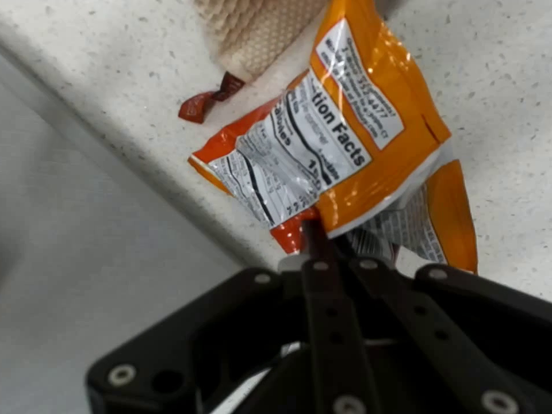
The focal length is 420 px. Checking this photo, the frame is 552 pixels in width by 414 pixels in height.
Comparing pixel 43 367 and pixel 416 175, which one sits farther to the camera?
pixel 43 367

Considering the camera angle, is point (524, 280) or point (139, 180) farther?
point (524, 280)

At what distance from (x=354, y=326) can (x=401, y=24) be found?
0.140 m

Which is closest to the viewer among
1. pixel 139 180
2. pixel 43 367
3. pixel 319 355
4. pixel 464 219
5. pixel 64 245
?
pixel 319 355

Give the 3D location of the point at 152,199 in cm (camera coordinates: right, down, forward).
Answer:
(-6.7, -0.4, 22.5)

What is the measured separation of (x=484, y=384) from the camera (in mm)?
77

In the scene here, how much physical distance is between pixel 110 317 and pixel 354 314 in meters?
0.233

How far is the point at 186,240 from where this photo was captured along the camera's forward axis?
9.62 inches

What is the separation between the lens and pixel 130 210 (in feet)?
0.763

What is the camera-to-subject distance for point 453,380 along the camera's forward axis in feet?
0.255

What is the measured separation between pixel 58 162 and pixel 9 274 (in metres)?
0.101

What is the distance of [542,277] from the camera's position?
10.36 inches

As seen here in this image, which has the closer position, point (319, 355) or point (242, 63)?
point (319, 355)

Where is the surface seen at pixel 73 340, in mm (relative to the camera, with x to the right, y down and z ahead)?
(-149, 98, 299)

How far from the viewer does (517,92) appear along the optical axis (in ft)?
0.656

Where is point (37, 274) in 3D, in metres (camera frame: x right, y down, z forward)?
(-0.154, 0.044, 0.262)

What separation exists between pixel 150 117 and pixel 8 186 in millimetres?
95

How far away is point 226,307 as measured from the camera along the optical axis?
0.350ft

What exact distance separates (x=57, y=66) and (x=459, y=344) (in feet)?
0.642

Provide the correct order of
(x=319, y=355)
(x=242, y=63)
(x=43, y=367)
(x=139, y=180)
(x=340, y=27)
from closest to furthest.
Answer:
1. (x=319, y=355)
2. (x=340, y=27)
3. (x=242, y=63)
4. (x=139, y=180)
5. (x=43, y=367)

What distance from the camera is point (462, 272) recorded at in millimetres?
126

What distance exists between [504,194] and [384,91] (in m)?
0.126

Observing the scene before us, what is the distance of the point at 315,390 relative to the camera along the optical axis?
75 millimetres
